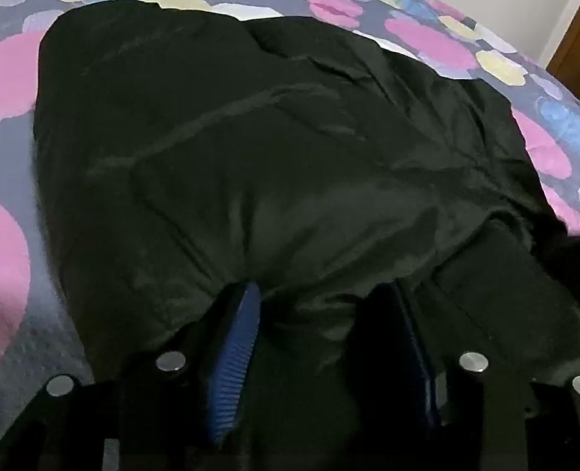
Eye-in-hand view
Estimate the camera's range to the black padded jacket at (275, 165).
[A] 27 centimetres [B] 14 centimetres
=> [B]
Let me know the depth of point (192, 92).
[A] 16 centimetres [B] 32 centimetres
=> [A]
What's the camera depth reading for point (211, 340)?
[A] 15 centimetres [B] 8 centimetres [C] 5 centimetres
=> [B]
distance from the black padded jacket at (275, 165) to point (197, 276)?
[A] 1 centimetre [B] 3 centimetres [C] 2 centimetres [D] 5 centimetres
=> [D]
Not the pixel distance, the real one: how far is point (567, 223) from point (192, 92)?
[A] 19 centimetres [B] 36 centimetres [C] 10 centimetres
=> [B]
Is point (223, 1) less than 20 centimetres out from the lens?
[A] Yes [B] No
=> [B]
